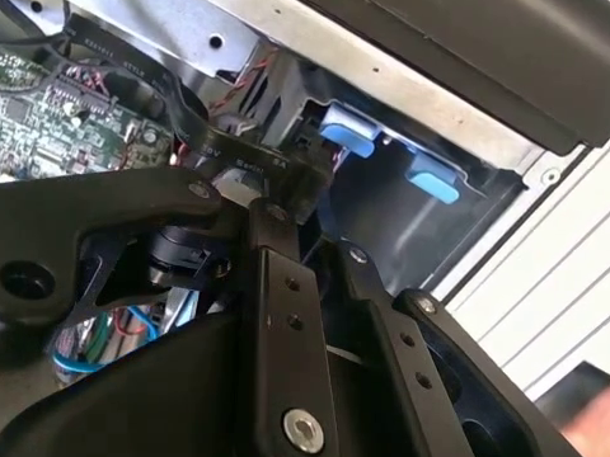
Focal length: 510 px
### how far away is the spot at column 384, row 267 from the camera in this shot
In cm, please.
About 20.9 cm.

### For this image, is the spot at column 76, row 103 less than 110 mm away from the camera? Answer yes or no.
No.

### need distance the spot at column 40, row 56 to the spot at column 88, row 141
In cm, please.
About 5.2 cm.

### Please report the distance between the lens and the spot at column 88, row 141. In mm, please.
About 283 mm.

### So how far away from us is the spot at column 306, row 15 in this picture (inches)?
About 4.6 in.

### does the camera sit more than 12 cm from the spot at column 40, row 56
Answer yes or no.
Yes.

